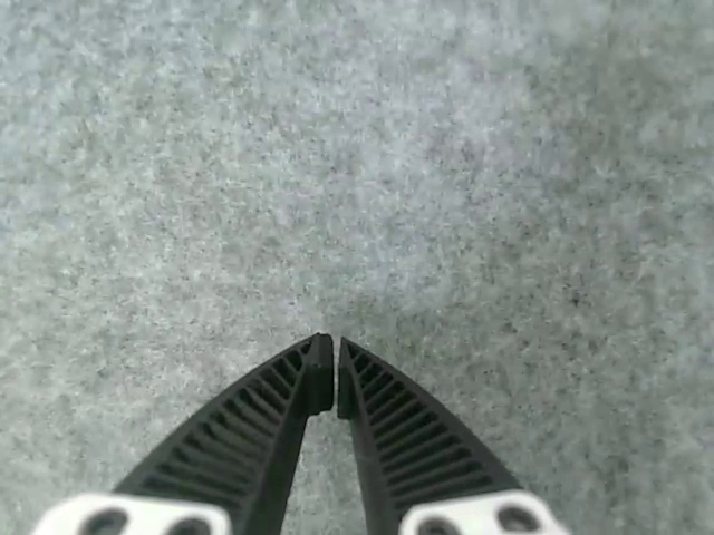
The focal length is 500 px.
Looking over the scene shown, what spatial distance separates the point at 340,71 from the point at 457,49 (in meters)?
0.034

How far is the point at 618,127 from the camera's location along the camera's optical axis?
142 mm

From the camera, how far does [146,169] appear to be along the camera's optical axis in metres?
0.143

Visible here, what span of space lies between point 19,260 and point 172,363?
52 millimetres

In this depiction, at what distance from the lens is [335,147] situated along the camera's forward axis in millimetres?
143

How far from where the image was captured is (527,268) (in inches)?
5.45

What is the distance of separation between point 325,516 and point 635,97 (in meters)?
0.142

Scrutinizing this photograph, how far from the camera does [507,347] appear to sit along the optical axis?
0.136m

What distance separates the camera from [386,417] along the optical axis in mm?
101

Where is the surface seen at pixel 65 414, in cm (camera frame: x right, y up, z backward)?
(-8.2, -4.0, -13.6)

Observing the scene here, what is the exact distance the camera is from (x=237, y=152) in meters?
0.143

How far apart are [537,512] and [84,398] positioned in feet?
0.393

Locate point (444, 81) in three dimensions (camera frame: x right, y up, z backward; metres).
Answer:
(0.022, 0.053, -0.144)

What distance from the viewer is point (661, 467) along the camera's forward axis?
13.2cm

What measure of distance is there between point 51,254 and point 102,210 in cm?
1.8

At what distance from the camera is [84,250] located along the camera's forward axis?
14.1cm

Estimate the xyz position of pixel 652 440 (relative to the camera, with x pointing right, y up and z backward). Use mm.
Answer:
(75, -46, -133)

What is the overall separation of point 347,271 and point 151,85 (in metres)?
0.078
